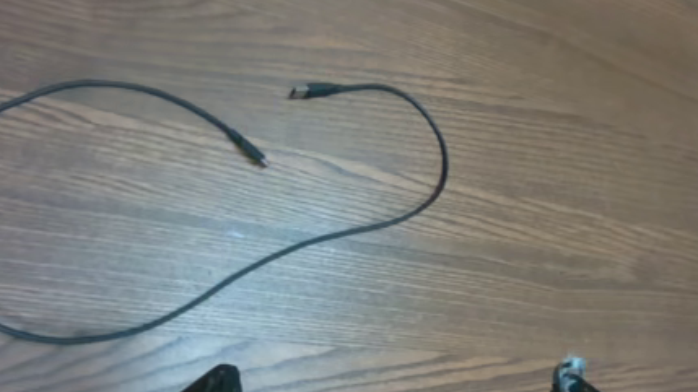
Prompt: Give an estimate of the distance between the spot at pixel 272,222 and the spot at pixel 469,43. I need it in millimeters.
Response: Approximately 300 mm

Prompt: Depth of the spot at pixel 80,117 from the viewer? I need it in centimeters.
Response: Approximately 41.2 cm

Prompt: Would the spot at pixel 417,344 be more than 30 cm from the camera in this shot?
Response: Yes

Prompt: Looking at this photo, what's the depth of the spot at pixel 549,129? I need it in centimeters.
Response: Approximately 58.1 cm

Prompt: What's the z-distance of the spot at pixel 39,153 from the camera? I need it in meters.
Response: Approximately 0.396 m

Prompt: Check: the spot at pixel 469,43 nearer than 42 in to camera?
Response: Yes

